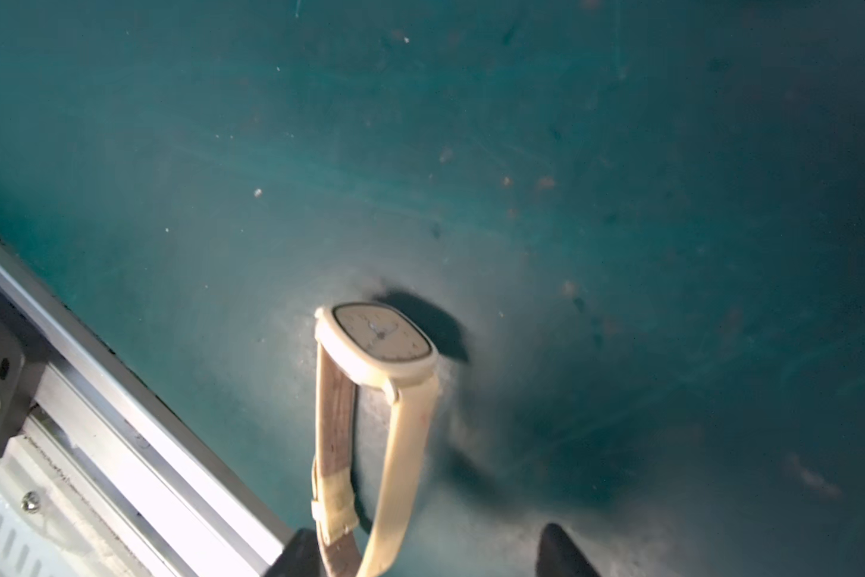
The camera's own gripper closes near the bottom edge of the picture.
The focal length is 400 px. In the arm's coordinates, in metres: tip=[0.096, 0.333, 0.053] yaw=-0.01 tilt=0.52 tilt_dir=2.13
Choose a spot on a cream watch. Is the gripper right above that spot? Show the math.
Cream watch: pixel (379, 348)
Spot straight below the gripper: (457, 486)
Offset right in the picture: about -0.016 m
Offset up in the picture: about 0.047 m
Picture right, in the arm's axes = (cos(yaw), sin(yaw)) = (cos(-0.01), sin(-0.01)) = (1.000, -0.010)
Picture up, in the arm's axes = (-sin(yaw), cos(yaw)) = (0.010, 1.000)
Move = offset right * picture right + offset up * picture up = -0.016 * (1.000, -0.010) + 0.047 * (0.010, 1.000) = (-0.016, 0.047) m
New position = tip + move = (0.096, 0.333) + (-0.016, 0.047) = (0.080, 0.380) m
Length of the move = sqrt((-0.016)^2 + 0.047^2) = 0.050 m
Lined up (within 0.02 m)? 0.050 >= 0.02, so no
